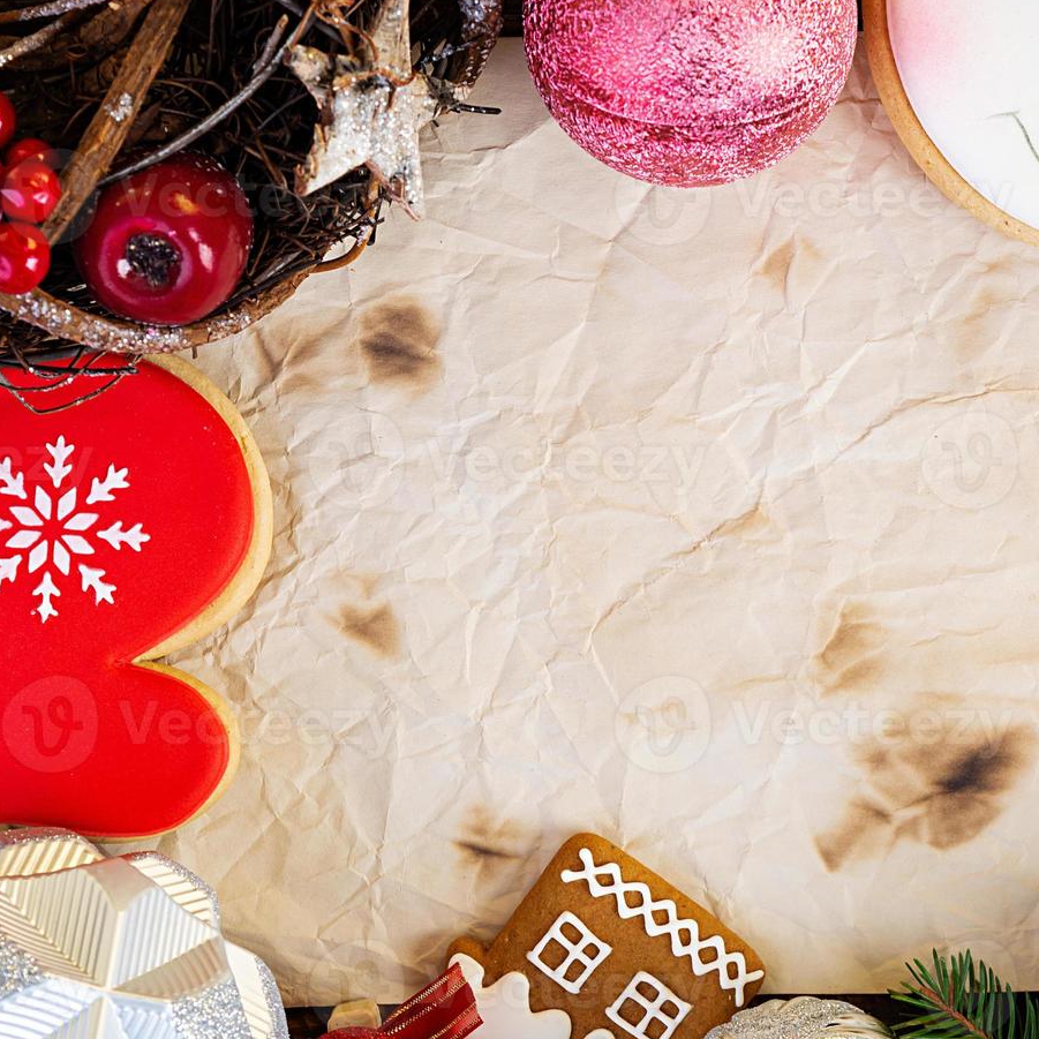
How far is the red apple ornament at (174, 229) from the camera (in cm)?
29.7
